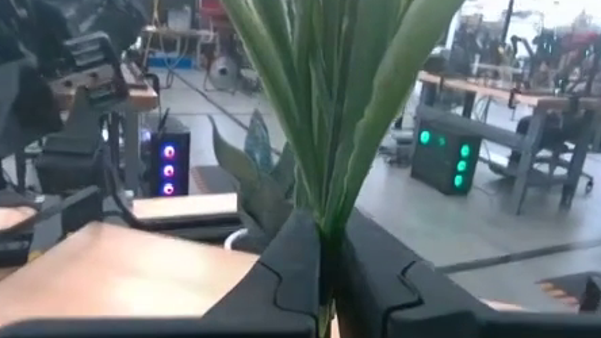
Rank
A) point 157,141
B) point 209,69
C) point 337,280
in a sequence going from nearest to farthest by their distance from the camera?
point 337,280 < point 157,141 < point 209,69

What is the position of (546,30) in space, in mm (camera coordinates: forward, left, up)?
(3556, -1958, 1110)

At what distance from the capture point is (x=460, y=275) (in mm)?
2380

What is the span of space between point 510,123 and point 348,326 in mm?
3832

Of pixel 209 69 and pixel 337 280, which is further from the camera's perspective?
pixel 209 69

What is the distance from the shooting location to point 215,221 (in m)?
0.710

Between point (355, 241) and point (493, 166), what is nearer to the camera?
point (355, 241)

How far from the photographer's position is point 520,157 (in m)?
3.298

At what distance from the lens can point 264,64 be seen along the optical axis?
0.314ft

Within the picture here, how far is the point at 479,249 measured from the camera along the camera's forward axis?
2.686 meters

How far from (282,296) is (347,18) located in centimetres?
5.8

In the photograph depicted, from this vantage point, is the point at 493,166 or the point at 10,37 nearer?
the point at 10,37

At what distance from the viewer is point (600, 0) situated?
3.507 metres

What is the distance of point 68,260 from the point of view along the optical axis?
0.321 m

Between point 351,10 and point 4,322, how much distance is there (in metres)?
0.274

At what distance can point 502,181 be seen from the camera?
366.3cm

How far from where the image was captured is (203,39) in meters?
4.770

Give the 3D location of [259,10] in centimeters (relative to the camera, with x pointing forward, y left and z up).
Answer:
(9.2, 0.9, 3.3)

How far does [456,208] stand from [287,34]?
131.16 inches

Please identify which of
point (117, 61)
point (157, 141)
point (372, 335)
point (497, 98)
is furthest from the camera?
point (497, 98)

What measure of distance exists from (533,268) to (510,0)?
2271 mm

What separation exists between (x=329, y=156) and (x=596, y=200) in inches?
167.16

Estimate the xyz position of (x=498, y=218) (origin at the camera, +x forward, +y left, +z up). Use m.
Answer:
(3.136, -1.378, -0.342)
